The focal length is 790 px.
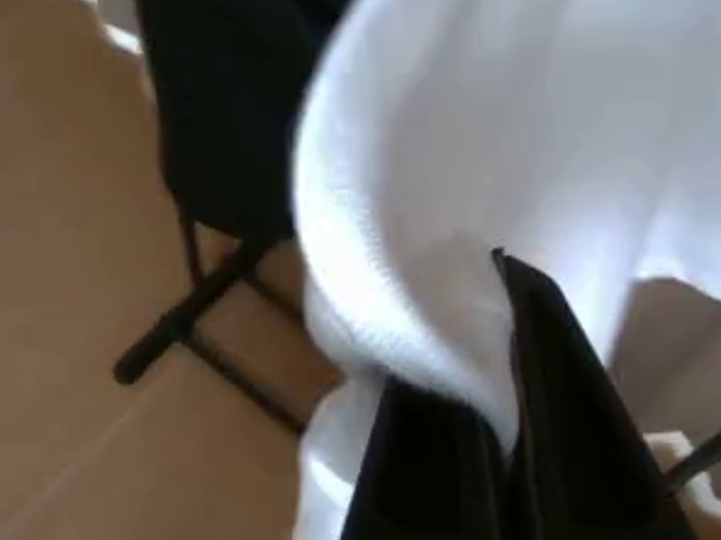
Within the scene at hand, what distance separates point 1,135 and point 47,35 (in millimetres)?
290

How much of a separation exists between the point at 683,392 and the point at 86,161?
47.34 inches

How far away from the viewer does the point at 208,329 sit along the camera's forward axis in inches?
57.13

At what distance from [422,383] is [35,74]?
1825 millimetres

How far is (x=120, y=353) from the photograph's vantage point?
1412 millimetres

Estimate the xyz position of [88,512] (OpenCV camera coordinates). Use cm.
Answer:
(-42.8, 38.4, 126.2)

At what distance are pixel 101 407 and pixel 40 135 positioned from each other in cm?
61.7

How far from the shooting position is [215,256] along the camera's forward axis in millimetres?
1487

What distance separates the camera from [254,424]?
1361mm

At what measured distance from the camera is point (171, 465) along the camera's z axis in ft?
4.30

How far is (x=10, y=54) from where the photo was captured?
1.76 meters

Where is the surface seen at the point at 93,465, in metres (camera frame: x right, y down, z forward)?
(-0.431, 0.319, 1.302)

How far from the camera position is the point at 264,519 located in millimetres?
1275

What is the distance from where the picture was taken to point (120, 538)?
1.24 metres

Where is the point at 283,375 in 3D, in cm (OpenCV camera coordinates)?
(-13.4, 18.8, 141.4)

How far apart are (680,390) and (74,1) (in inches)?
60.55

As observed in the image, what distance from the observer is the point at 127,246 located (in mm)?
1530
